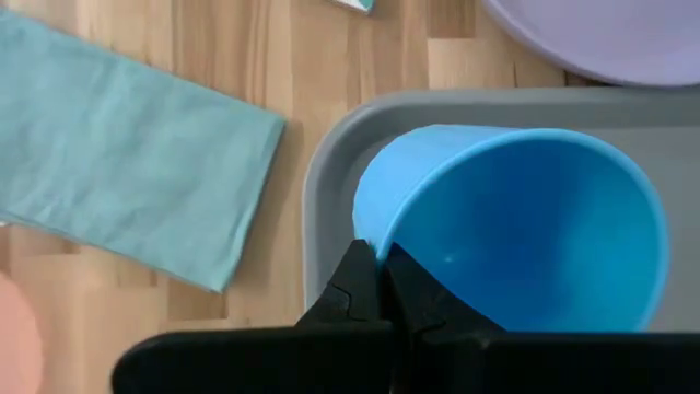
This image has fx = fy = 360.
How far does the spot at pixel 511,203 lie from the point of view of this shot? Tell me briefly. Answer: That's 13.9cm.
How long would a straight line from the spot at pixel 511,203 to the spot at pixel 338,23 be? Tell me briefly. Answer: Estimated: 15.6cm.
Find the real distance, not the image one, between the spot at pixel 271,166 and the spot at pixel 235,36. Tell me briefly. Answer: The distance is about 8.5cm.
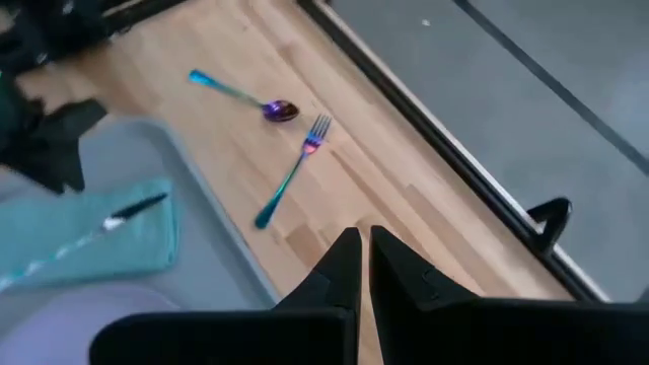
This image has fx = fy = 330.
How far does the spot at pixel 72,50 lie from the point of view of this shot? Tell me briefly. Answer: That's 54.5cm.
How long would a straight line from the spot at pixel 549,159 to the spot at pixel 402,205 be? Tell me briefly. Answer: Estimated: 140.4cm.
Find the real distance, not the image one, between the spot at pixel 6,185 and the spot at pixel 537,228. Tell me briefly. Answer: The distance is about 76.2cm.
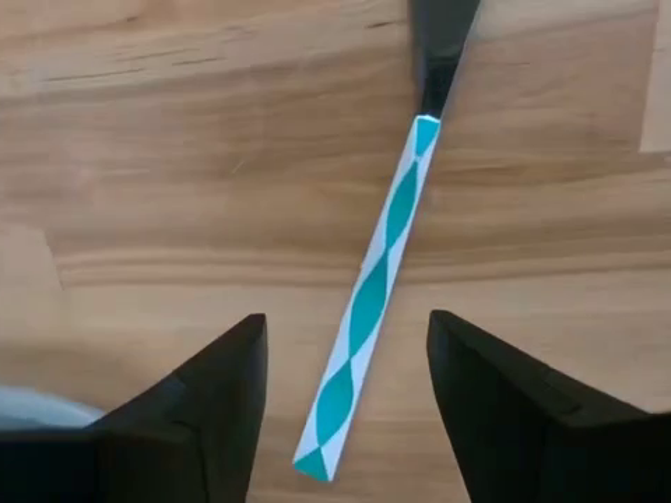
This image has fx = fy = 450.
How far does the spot at pixel 301,71 lie from the point of view of this shot? Tell me briefly. Answer: That's 12.0cm.
How long would a straight line from the spot at pixel 638,196 to the spot at pixel 469,52 be? Tell me briefly. Answer: Estimated: 5.8cm.
Find the real distance, not the image one, between the spot at pixel 562,389 and the spot at pixel 301,71. Tell me briefly. Answer: The distance is about 9.5cm.
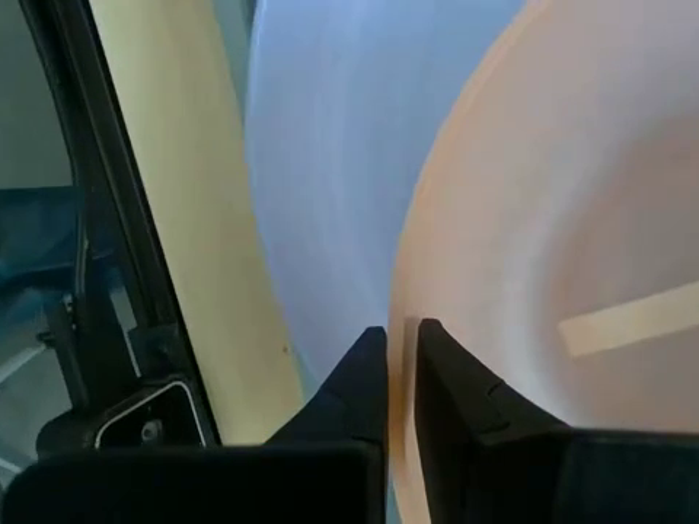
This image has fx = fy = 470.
How far does the spot at pixel 411,398 lie from the point of view of this shot? Tell me briefly. Answer: That's 9.1cm.
How long would a straight line from the spot at pixel 252,24 to the spot at pixel 402,35 be? Tell me briefly. Answer: Estimated: 4.1cm.
Find the real distance, not the image one, between the spot at pixel 347,227 and the spot at pixel 465,334. Tell me briefly. Answer: The distance is about 4.6cm.
